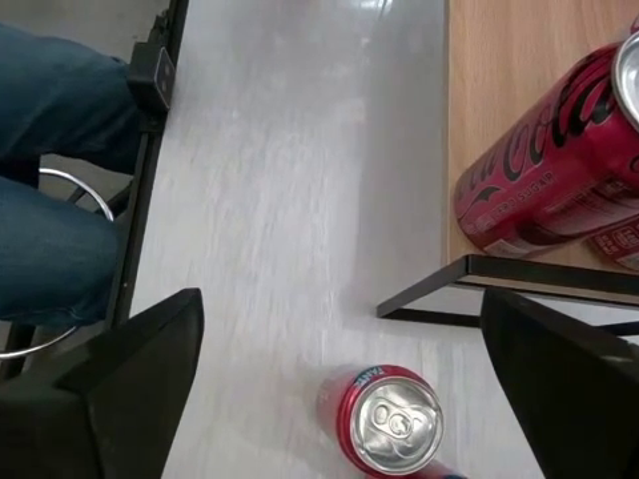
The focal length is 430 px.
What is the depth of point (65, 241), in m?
0.499
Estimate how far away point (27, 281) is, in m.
0.480
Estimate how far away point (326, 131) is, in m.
0.431
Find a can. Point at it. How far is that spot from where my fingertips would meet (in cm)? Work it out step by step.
Where the fingertips would meet: pixel (347, 313), depth ≈ 10.9 cm
Can: pixel (617, 148), depth ≈ 14.8 cm
Ahead = object depth - fingertip depth = 14.8 - 10.9 = 3.9 cm
Right of the fingertips ≈ 9.8 cm
Down from the fingertips ≈ -5.0 cm
Straight-line distance = √(ahead² + right² + down²) = √(3.9² + 9.8² + (-5.0)²) = 11.7 cm
